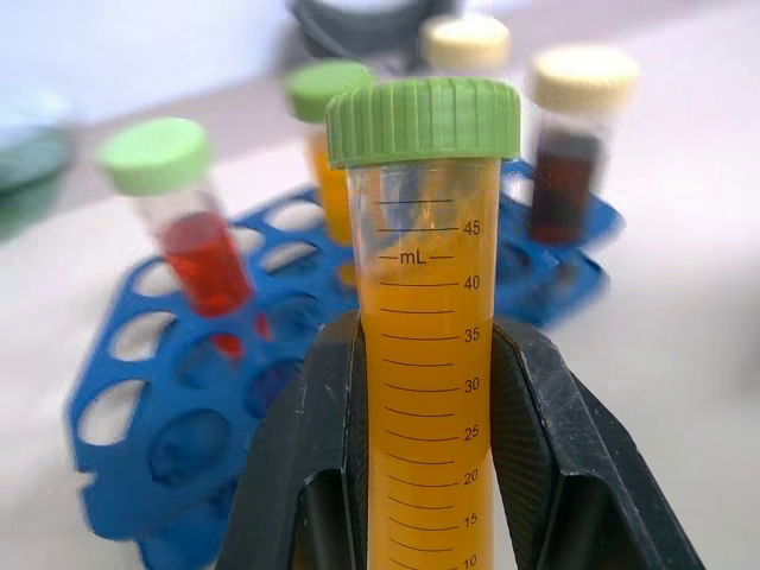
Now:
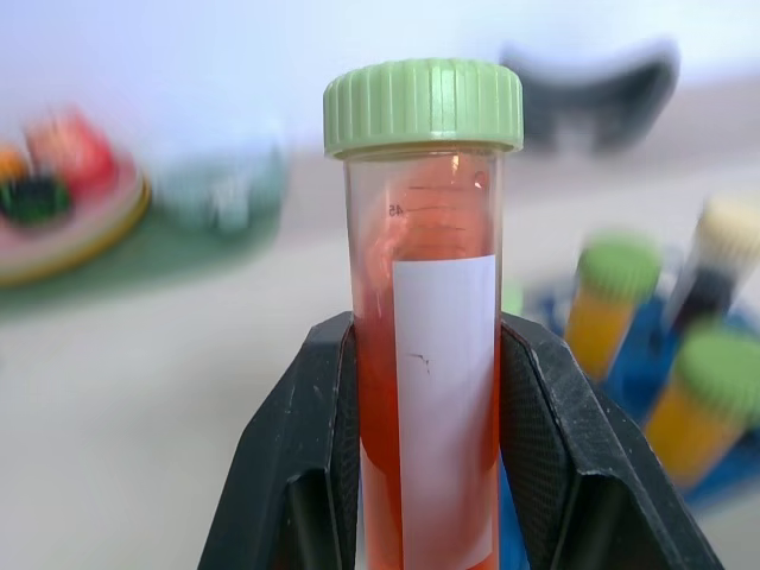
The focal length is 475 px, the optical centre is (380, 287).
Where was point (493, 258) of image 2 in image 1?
moved
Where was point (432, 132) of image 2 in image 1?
moved
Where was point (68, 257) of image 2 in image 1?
out of view
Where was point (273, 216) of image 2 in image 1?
[53, 184]
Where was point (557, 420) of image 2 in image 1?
on the gripper
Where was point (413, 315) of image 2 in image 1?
moved
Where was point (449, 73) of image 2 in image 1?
moved
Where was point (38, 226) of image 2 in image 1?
out of view
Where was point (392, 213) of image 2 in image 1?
moved
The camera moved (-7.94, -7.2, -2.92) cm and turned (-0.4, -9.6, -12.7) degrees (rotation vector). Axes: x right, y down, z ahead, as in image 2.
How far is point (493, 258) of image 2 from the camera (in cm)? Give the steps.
In image 1: it moved, so can't triangulate
Depth ≈ 8.0 cm
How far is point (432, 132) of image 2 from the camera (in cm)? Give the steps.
In image 1: it moved, so can't triangulate
Depth ≈ 6.9 cm
